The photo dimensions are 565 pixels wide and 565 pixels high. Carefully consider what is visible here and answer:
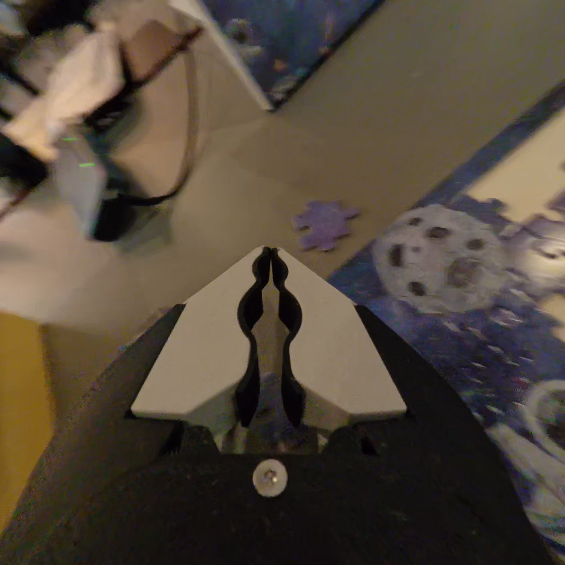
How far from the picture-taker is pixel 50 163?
0.330 metres

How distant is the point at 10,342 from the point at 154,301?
0.349ft

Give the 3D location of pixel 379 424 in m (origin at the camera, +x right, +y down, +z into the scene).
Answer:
(0.021, 0.031, 0.064)

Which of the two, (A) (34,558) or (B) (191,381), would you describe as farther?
(B) (191,381)

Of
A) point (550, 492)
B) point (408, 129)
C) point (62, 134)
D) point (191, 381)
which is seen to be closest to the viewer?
point (191, 381)

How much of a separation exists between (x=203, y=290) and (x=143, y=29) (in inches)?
17.56

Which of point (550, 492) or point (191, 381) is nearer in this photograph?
point (191, 381)

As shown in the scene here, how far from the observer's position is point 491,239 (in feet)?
0.490

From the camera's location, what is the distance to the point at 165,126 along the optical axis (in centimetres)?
27.9

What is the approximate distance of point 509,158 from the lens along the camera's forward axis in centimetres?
16.1

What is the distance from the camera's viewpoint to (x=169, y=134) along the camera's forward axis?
0.273 metres

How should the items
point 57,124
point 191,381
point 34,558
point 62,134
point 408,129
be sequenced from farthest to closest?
point 57,124 > point 62,134 > point 408,129 > point 191,381 > point 34,558

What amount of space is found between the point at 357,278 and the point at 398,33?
0.648ft

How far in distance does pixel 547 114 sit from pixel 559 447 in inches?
6.59

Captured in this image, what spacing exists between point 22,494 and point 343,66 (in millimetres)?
352

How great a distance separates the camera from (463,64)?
0.626ft

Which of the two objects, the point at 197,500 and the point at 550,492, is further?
the point at 550,492

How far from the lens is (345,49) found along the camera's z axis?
23.2 centimetres

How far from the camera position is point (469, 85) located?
0.184m

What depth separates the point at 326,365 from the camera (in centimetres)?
7.7

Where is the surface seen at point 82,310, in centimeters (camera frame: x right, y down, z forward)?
(-16.4, 2.3, 23.2)

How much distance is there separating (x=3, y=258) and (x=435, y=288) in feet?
1.329

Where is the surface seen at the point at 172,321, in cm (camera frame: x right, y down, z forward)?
(-3.4, 1.2, 8.9)
